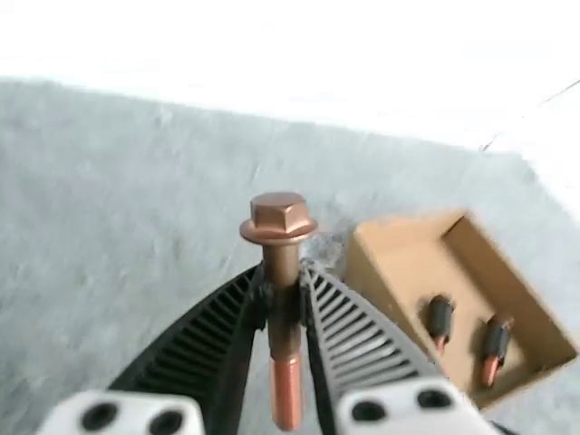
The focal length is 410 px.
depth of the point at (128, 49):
358 millimeters
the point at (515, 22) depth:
470 millimeters
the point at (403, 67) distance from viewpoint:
471 millimeters
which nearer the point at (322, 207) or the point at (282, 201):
the point at (282, 201)
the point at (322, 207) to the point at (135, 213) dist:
172 millimeters
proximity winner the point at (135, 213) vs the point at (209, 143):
the point at (135, 213)
